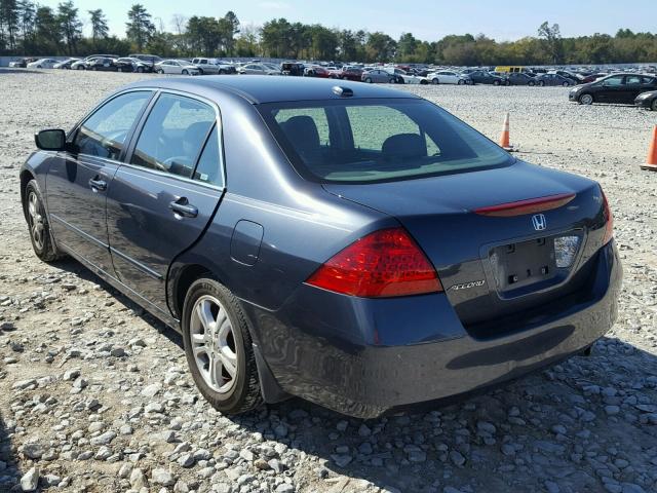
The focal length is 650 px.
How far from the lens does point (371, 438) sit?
10.6ft

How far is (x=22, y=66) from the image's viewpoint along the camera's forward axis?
242ft

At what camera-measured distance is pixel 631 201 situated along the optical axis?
8.84m

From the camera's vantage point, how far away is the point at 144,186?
3781 mm

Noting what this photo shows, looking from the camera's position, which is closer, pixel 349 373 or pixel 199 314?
pixel 349 373

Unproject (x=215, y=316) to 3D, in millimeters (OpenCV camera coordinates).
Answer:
(-587, 364, 3375)

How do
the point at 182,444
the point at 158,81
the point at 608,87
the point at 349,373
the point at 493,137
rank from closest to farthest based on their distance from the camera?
1. the point at 349,373
2. the point at 182,444
3. the point at 158,81
4. the point at 493,137
5. the point at 608,87

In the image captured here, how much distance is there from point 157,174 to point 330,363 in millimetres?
1729

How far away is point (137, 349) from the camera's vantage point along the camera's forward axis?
13.7 ft

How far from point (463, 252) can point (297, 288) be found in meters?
0.70

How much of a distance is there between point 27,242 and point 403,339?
5130 millimetres

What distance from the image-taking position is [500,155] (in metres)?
3.74

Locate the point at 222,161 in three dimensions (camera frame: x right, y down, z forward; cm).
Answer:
(-54, -43, 331)

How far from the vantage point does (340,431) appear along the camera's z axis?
3289mm

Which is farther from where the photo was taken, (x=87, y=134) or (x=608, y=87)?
(x=608, y=87)

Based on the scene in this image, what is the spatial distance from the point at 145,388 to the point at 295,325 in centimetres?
138

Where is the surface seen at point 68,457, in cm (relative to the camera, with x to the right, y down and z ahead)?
(-121, 98, 304)

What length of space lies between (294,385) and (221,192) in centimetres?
101

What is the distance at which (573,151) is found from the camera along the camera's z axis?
13938mm

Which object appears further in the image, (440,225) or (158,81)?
(158,81)

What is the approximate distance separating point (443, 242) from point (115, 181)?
7.79 ft

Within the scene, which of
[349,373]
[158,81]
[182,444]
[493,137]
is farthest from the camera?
[493,137]

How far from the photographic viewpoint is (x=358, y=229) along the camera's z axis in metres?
2.59
